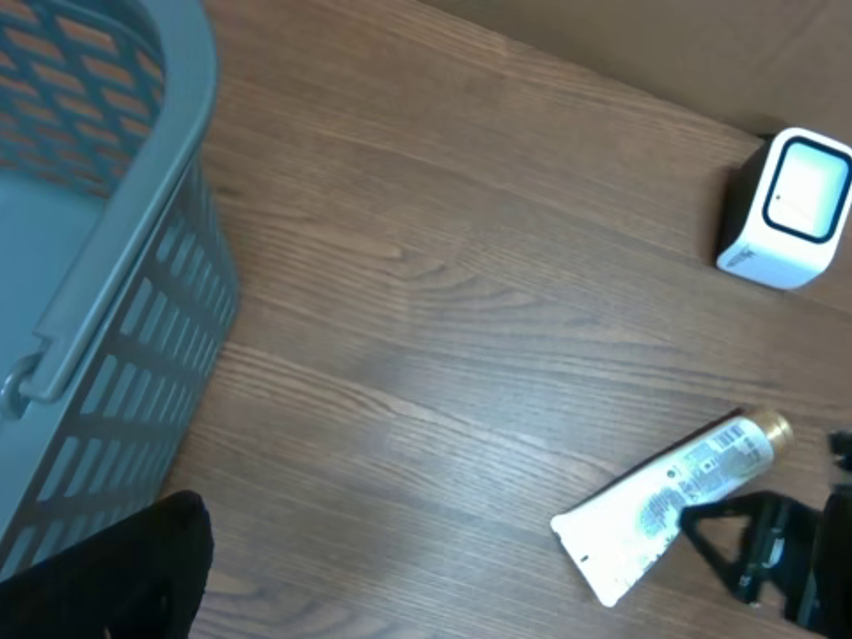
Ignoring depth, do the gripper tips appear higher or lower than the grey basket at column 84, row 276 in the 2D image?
lower
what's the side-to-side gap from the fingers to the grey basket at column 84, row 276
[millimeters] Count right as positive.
-142
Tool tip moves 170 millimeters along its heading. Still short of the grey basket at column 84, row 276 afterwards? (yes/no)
no
